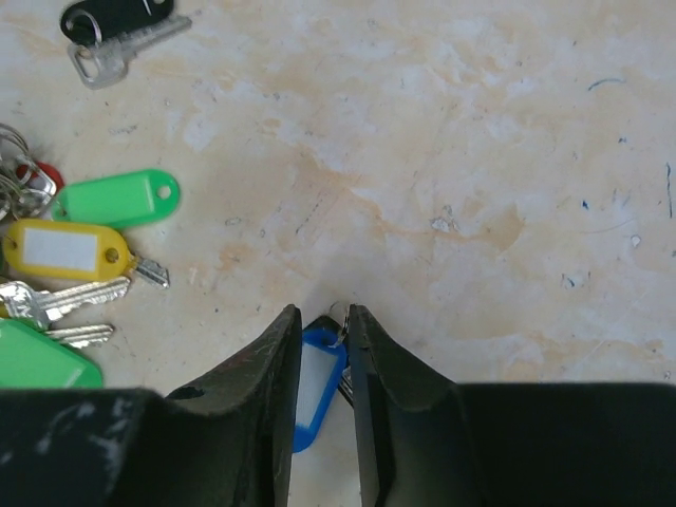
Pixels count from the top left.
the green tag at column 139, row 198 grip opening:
2 centimeters.
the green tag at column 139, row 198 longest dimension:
5 centimeters.
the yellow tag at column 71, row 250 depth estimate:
16 centimeters.
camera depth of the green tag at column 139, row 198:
17 centimeters.
